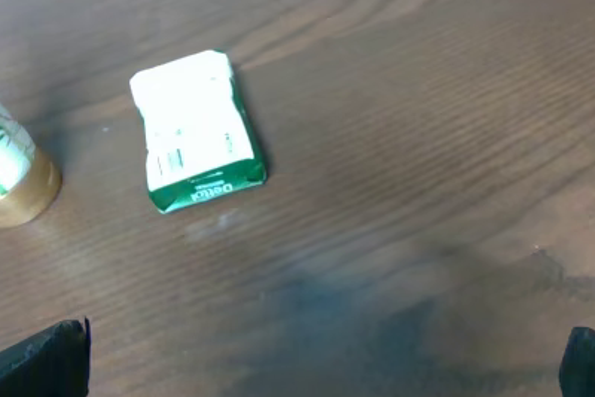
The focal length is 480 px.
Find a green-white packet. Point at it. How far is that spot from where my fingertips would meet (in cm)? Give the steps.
Where the fingertips would meet: at (321, 365), depth ≈ 9.5 cm
Green-white packet: at (197, 133), depth ≈ 24.4 cm
Ahead = object depth - fingertip depth = 24.4 - 9.5 = 14.9 cm
Right of the fingertips ≈ -6.3 cm
Down from the fingertips ≈ -6.3 cm
Straight-line distance = √(ahead² + right² + down²) = √(14.9² + (-6.3)² + (-6.3)²) = 17.4 cm
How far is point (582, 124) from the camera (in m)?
0.251
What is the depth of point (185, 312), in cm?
21.8
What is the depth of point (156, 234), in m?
0.244
